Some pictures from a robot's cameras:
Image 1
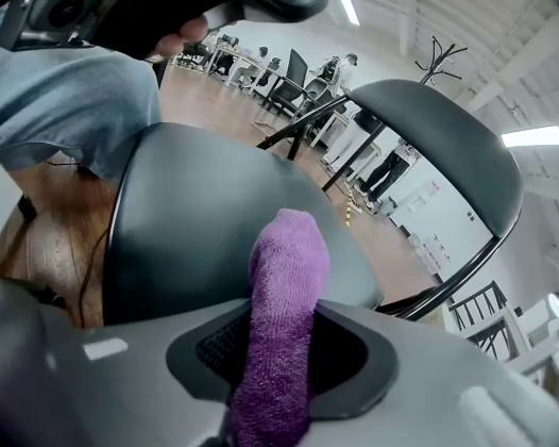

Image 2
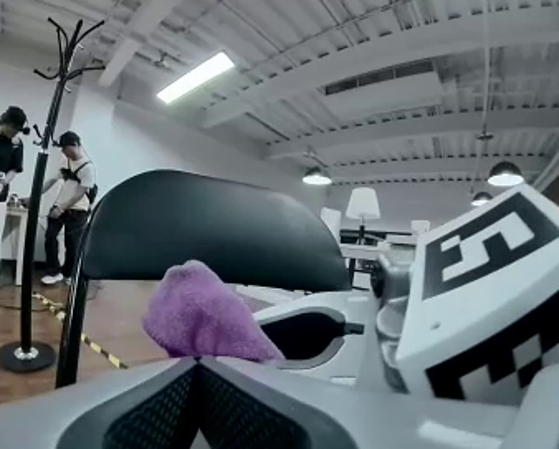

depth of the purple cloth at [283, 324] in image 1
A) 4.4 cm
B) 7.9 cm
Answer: B
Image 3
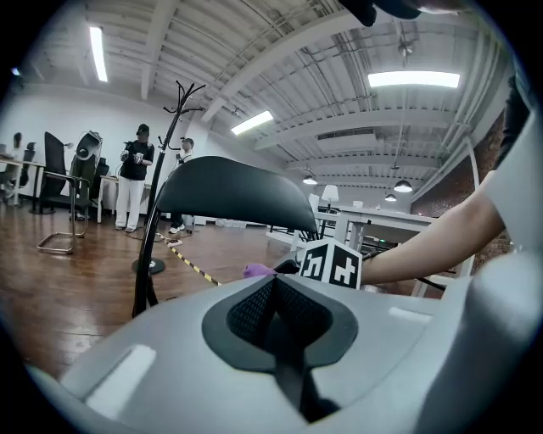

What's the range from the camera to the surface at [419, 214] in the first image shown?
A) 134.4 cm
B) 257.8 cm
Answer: B
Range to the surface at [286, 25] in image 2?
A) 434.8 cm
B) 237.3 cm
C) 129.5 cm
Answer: B
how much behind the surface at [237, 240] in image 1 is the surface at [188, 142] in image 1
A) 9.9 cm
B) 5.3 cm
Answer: B
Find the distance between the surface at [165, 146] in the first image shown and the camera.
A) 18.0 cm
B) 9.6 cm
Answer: A
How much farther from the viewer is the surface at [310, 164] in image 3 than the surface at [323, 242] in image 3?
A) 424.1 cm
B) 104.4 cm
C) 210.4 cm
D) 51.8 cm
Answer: A
